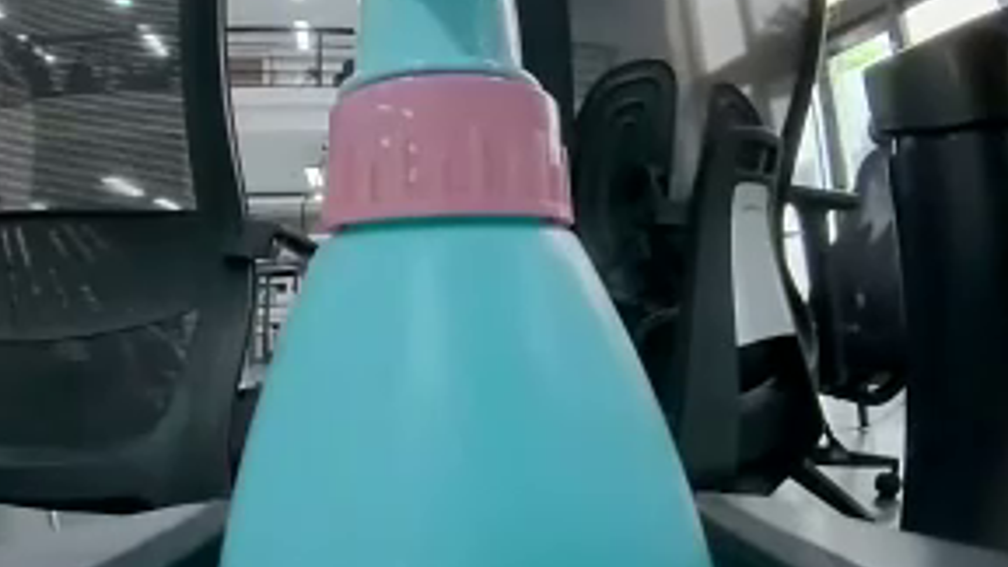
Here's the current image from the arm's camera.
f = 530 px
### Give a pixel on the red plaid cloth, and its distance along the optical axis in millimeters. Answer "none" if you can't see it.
none

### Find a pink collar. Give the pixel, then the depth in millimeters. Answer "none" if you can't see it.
(442, 152), 83 millimeters

